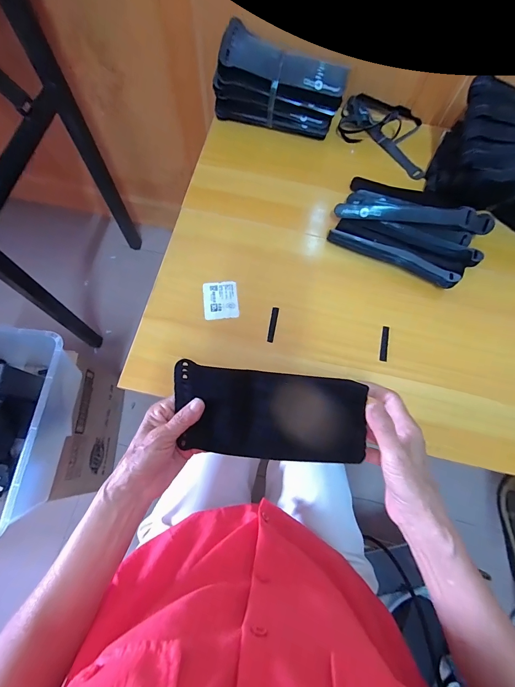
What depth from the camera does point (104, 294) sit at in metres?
1.109

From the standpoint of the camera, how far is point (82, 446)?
2.236 ft

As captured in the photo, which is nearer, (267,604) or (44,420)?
(267,604)

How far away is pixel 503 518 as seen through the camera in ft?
2.759

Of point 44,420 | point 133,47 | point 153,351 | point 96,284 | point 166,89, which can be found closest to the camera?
point 153,351

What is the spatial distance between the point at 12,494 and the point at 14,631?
0.222m

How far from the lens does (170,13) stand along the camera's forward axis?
0.592 m

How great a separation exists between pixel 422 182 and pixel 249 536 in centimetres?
61.6

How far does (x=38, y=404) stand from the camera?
487 mm

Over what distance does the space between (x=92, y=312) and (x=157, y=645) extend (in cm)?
98.8

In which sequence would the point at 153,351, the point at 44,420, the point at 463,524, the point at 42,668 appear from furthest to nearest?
the point at 463,524
the point at 44,420
the point at 153,351
the point at 42,668

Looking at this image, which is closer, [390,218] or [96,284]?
[390,218]

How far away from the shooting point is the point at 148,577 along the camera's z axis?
351 mm

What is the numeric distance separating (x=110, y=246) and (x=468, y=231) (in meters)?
1.010

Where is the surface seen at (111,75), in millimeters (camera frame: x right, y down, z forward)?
(-308, -566, 693)

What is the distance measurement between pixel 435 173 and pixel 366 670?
64.7 cm

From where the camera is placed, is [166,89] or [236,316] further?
[166,89]

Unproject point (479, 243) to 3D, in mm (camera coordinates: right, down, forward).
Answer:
(356, -160, 525)

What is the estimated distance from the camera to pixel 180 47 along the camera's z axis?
63.8 centimetres

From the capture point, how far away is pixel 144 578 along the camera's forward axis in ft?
1.145

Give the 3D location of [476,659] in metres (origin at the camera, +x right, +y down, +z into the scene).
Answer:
(0.173, 0.249, 0.259)

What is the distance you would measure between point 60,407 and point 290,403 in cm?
43.0

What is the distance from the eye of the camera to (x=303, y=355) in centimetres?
46.2
